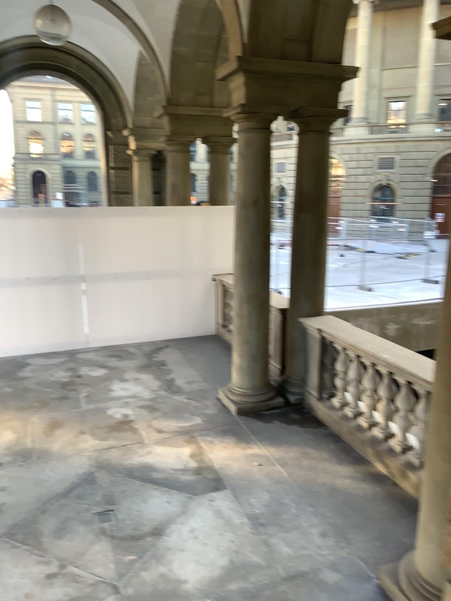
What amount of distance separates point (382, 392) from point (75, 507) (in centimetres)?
264

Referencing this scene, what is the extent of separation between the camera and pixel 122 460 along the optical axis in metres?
4.38

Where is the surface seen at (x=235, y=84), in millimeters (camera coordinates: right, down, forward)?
(101, -2044, 4883)

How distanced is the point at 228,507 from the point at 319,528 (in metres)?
0.69

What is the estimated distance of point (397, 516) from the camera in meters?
3.63

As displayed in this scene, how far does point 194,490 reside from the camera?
396cm

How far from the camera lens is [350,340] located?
4.72 m

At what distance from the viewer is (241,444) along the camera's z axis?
15.4 feet

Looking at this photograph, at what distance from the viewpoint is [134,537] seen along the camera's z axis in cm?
344

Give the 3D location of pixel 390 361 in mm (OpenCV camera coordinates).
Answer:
(1364, 559, 4129)

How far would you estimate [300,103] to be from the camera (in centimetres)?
493

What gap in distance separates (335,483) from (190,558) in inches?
55.3

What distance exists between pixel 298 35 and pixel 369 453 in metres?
3.90

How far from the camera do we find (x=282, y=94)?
15.9ft

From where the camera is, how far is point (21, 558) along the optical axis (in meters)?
3.22

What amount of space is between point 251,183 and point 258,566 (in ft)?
11.0

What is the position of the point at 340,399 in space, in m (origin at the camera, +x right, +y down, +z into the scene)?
(1.14, 1.04, 4.93)
